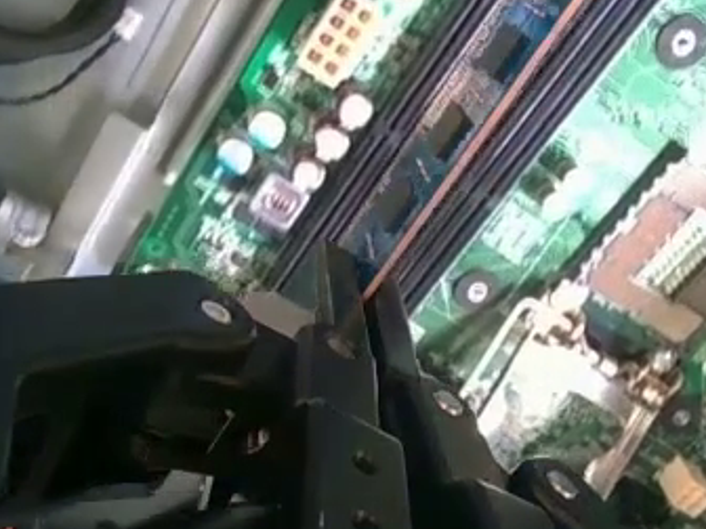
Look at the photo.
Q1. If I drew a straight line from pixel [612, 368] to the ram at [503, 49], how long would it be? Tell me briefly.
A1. Estimated: 3.6 inches.

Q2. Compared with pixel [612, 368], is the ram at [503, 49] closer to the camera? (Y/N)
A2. Y

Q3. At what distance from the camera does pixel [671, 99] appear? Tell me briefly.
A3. Pixel [671, 99] sits about 7.9 inches away.

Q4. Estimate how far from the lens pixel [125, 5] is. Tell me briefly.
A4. It's 7.8 inches away.

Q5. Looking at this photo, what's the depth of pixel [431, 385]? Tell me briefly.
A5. Depth: 5.1 inches.

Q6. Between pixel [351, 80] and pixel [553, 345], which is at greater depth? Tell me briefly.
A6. It's pixel [553, 345].

